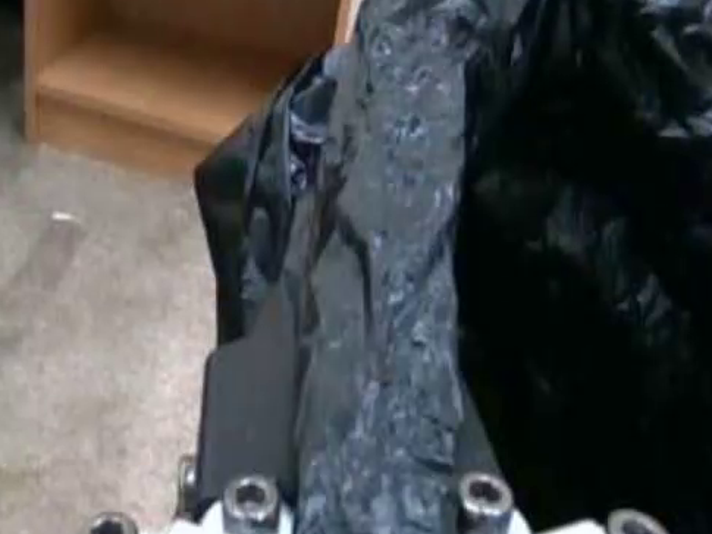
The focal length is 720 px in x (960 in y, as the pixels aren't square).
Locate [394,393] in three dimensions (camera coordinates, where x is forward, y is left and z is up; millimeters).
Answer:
(103, -5, -14)

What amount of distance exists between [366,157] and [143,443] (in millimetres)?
533

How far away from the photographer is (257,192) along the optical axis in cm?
16.7

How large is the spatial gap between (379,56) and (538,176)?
0.072m

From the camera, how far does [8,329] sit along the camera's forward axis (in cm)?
65.8

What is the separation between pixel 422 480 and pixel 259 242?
7.8cm

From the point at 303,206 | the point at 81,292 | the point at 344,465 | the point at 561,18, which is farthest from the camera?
the point at 81,292

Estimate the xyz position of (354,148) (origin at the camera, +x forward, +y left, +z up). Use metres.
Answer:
(0.132, 0.001, 0.016)

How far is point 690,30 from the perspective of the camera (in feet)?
0.594

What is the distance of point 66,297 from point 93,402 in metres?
0.130

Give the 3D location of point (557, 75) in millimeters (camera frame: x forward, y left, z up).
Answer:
(186, -48, 35)

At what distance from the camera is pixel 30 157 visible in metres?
0.885

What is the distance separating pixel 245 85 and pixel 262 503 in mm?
981

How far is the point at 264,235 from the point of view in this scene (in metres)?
0.164

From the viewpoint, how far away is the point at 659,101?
0.619ft

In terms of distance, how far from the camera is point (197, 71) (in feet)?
3.400

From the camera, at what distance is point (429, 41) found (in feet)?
0.483

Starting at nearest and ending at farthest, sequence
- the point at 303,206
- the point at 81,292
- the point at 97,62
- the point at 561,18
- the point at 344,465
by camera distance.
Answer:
the point at 344,465, the point at 303,206, the point at 561,18, the point at 81,292, the point at 97,62

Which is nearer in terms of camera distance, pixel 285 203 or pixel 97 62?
pixel 285 203

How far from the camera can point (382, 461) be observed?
97 millimetres

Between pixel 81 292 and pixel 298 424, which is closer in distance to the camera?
pixel 298 424

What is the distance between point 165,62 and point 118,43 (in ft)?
0.251
